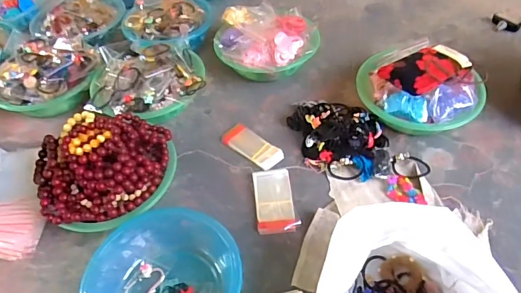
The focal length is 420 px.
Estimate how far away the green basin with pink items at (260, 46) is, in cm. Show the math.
Endpoints: (213, 41), (321, 41)
True size ≈ 25.3 cm
Apparent size = 321 - 213 = 108 px
Distance from the camera = focal length · true size / apparent size = 420 · 25.3 / 108 = 98.4 cm
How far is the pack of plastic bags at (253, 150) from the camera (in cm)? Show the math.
Endpoints: (228, 130), (278, 163)
True size ≈ 11.8 cm
Apparent size = √((278 - 228)² + (163 - 130)²) = 60 px
Distance from the camera = focal length · true size / apparent size = 420 · 11.8 / 60 = 82.6 cm
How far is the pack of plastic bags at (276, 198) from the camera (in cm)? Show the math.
Endpoints: (271, 170), (279, 232)
True size ≈ 11.2 cm
Apparent size = √((279 - 271)² + (232 - 170)²) = 63 px
Distance from the camera = focal length · true size / apparent size = 420 · 11.2 / 63 = 74.7 cm
